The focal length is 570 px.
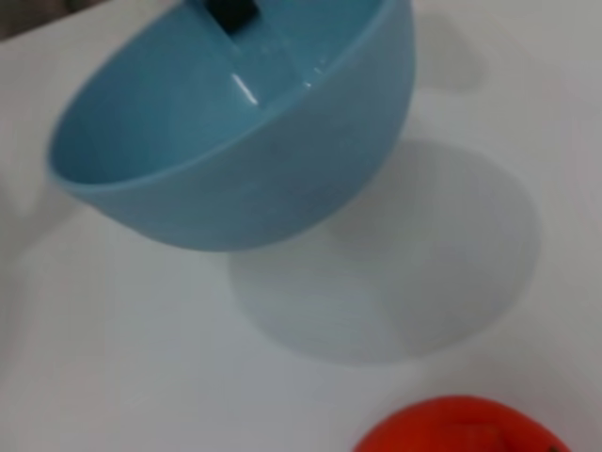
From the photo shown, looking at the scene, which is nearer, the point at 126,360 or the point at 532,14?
the point at 126,360

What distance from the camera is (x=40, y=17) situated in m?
0.86

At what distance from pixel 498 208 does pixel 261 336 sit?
0.424 feet

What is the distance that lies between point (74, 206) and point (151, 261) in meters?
0.08

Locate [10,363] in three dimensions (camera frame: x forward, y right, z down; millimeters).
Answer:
(277, -143, 66)

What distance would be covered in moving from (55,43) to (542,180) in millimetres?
432

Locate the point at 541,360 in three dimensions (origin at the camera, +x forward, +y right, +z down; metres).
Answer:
(0.222, 0.090, 0.051)

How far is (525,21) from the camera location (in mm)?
385

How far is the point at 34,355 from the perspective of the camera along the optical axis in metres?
0.28

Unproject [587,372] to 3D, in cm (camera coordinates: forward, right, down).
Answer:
(21.5, 10.5, 5.4)

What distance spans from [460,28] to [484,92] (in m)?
0.08

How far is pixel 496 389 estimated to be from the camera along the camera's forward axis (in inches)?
8.58

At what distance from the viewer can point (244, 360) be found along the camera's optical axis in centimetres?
25.0

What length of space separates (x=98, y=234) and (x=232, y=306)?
107 millimetres

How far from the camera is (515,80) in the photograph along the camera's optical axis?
343 mm

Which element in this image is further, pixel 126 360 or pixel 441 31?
pixel 441 31

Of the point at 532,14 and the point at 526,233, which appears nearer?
the point at 526,233

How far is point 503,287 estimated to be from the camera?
247 mm

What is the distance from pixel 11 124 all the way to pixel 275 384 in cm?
31.9

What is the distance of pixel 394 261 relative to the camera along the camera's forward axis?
0.883 ft

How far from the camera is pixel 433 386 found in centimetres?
22.4
